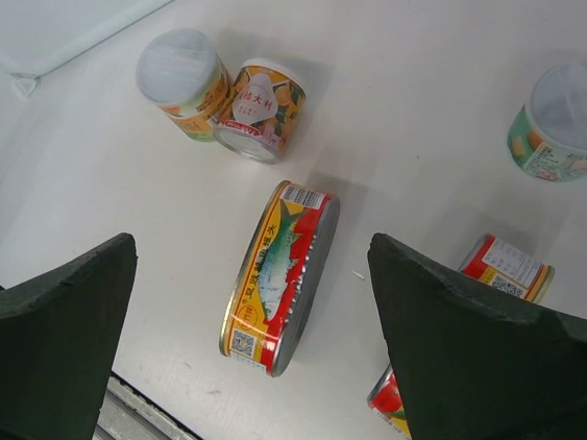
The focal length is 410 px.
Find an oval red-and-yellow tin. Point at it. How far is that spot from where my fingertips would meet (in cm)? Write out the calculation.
Where the fingertips would meet: pixel (251, 241), depth: about 14.9 cm
Oval red-and-yellow tin: pixel (279, 278), depth: about 28.5 cm
Forward = object depth - fingertip depth = 28.5 - 14.9 = 13.6 cm
Right of the fingertips: about 1.8 cm
Down from the fingertips: about 4.2 cm
Straight-line distance = sqrt(forward^2 + right^2 + down^2) = sqrt(13.6^2 + 1.8^2 + 4.2^2) = 14.3 cm
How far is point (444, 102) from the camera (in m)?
0.357
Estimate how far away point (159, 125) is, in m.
0.445
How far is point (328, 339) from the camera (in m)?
0.328
